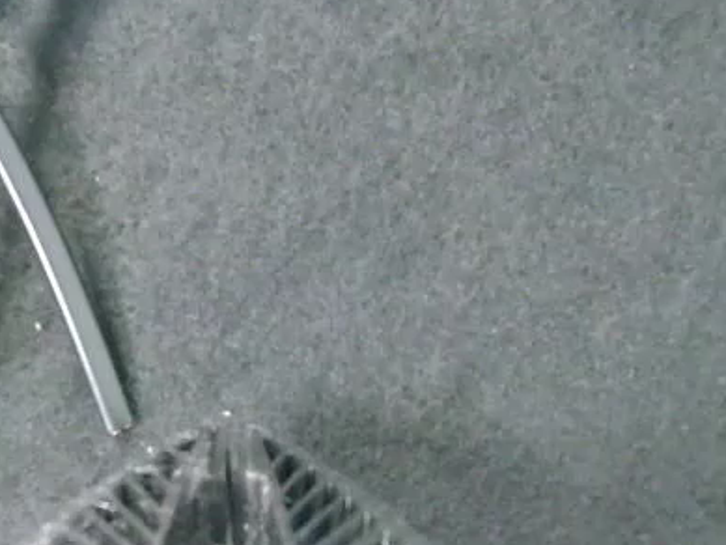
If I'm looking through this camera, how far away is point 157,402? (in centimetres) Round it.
14 cm
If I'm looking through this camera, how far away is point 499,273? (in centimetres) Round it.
15 cm
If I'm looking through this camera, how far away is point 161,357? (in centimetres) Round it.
14 cm
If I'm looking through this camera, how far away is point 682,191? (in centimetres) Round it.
15 cm
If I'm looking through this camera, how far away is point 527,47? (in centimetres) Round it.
15 cm
